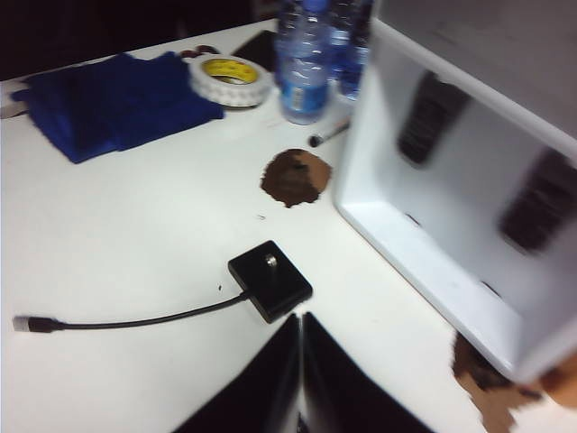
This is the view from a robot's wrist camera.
To bring the tape roll to the blue cloth at [121, 103], should the robot move it toward the left or the right side of the image?
left
To end up at the brown stain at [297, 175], should the blue cloth at [121, 103] be nudged left or right?
right
Does the tape roll have a width below 20 cm?
yes
is the blue cloth at [121, 103] down or up from the brown stain in the photo? one word answer
up
Down or up: in the picture, where is the tape roll compared with the brown stain?
up
